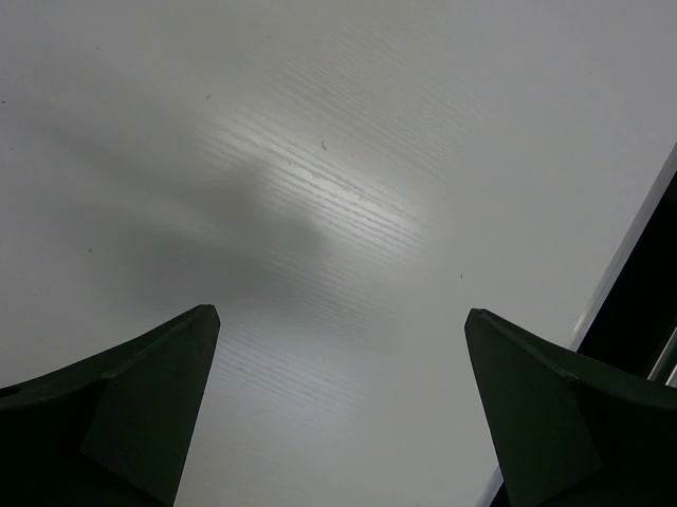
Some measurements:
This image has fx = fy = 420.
Operator: Has pixel (377, 56) got more than 38 centimeters of space between it and the camera?
Robot: No.
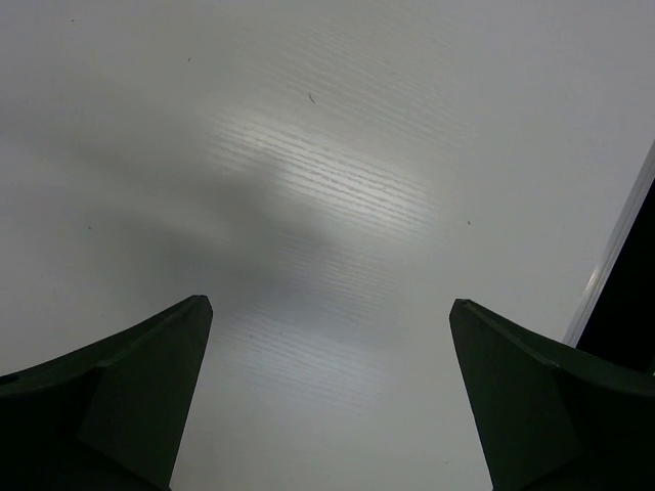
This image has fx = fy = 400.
Operator: Has pixel (94, 261) got more than 16 centimeters of space between it and the camera?
Robot: Yes.
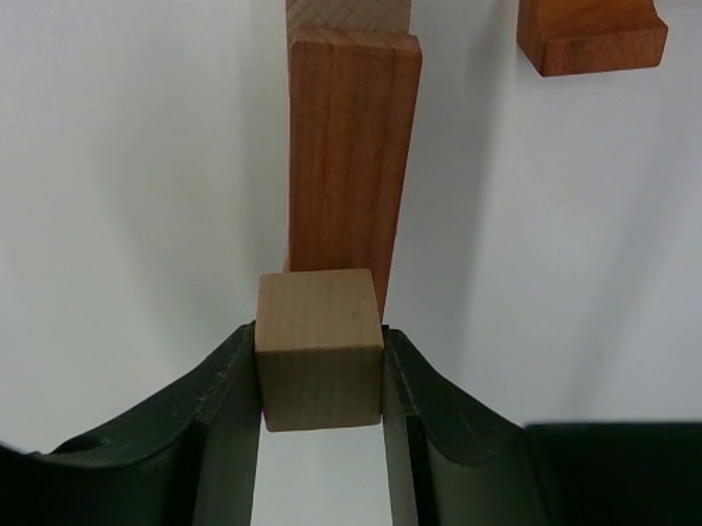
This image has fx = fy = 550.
Operator: Has pixel (37, 350) got more than 10 centimeters of space between it and the camera?
Robot: Yes.
